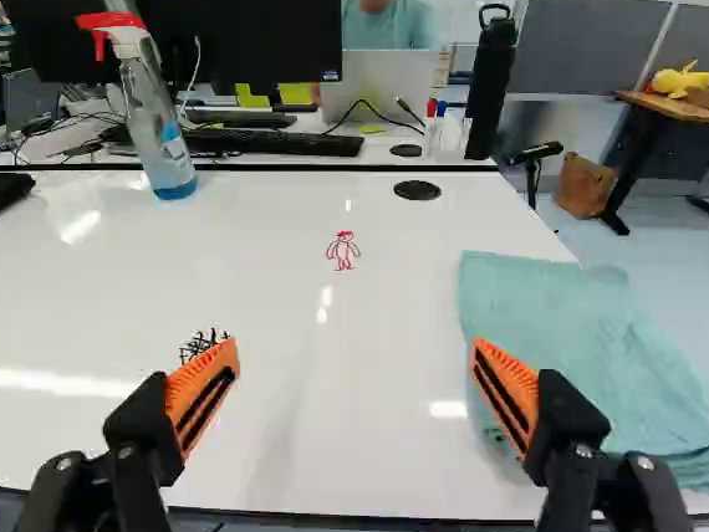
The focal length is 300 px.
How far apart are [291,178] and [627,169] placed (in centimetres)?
215.2

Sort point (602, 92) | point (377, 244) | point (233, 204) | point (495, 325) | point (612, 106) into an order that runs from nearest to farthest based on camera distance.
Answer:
point (495, 325) < point (377, 244) < point (233, 204) < point (602, 92) < point (612, 106)

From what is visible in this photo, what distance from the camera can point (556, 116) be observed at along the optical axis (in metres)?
1.876

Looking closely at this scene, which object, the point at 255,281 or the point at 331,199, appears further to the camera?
the point at 331,199

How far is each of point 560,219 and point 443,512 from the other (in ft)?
6.935

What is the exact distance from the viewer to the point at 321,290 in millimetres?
303

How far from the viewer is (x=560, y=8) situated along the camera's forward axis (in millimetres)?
1373

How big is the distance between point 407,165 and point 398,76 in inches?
15.32

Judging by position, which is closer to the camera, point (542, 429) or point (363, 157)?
point (542, 429)

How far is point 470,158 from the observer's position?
589mm

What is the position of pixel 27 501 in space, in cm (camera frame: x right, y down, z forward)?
(-10.2, 7.3, 8.2)

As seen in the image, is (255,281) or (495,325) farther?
(255,281)

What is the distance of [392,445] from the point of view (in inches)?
7.48

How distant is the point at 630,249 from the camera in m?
1.636

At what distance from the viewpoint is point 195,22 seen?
0.607 meters

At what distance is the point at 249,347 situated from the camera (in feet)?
0.817

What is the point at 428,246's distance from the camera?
1.193 feet

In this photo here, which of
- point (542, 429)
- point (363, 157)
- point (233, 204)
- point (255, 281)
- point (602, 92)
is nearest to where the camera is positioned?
point (542, 429)

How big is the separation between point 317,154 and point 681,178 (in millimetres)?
2618

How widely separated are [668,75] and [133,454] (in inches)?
90.93

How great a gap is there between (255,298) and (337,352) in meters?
0.105

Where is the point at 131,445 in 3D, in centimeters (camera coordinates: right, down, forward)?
(-7.9, 6.3, 9.9)

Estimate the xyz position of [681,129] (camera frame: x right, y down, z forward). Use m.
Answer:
(1.870, -0.781, 1.687)
